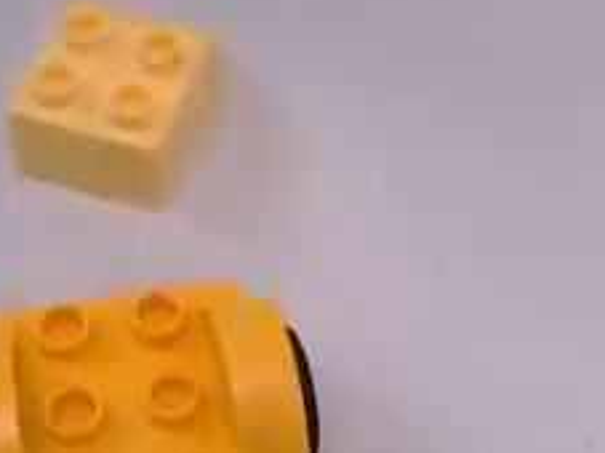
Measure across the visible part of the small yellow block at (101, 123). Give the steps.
Physical size ≈ 3.9 cm
Edges: (82, 191), (131, 17)
Size in pixels = √((131 - 82)² + (191 - 17)²) = 181 px
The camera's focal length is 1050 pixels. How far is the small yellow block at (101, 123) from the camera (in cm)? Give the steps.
Depth = focal length × physical size / size in pixels = 1050 × 3.9 / 181 = 22.6 cm
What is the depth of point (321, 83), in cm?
24.8
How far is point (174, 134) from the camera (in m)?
0.216
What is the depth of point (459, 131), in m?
0.244
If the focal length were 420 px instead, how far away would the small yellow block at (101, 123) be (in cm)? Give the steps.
Depth = focal length × physical size / size in pixels = 420 × 3.9 / 181 = 9.0 cm
